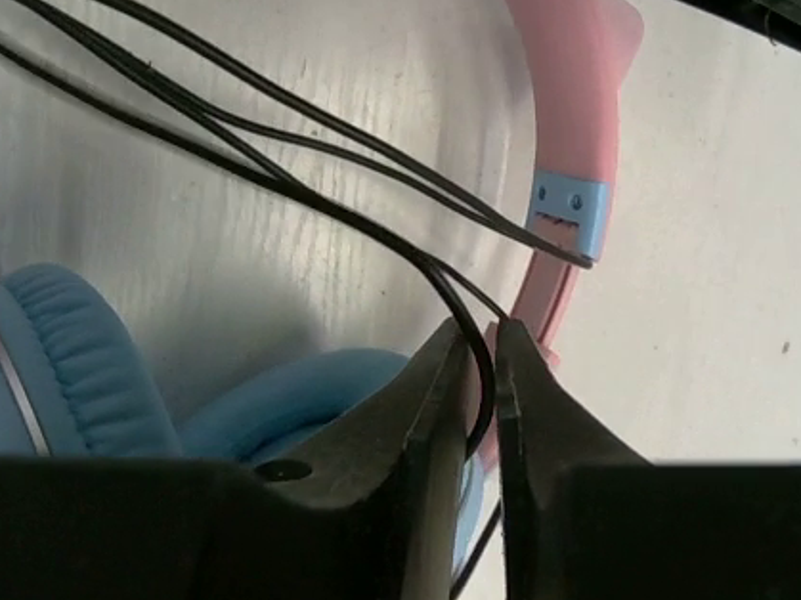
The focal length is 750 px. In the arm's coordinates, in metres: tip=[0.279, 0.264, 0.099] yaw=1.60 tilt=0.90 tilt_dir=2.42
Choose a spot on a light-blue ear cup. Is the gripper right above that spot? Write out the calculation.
Light-blue ear cup: pixel (75, 339)
Spot straight below the gripper: (300, 251)
Offset right in the picture ≈ -0.068 m
Offset up in the picture ≈ 0.011 m (as if seen from straight overhead; perspective puts the point's pixel below the landing spot)
Picture right, in the arm's axes = (cos(yaw), sin(yaw)) = (cos(1.60), sin(1.60)) = (-0.029, 1.000)
Picture up, in the arm's axes = (-sin(yaw), cos(yaw)) = (-1.000, -0.029)
Move = offset right × picture right + offset up × picture up = -0.068 × (-0.029, 1.000) + 0.011 × (-1.000, -0.029) = (-0.009, -0.068) m
Target = tip + move = (0.279, 0.264) + (-0.009, -0.068) = (0.270, 0.196) m
Length of the move = √((-0.009)² + (-0.068)²) = 0.069 m
Lined up (within 0.02 m)? 0.069 ≥ 0.02, so no
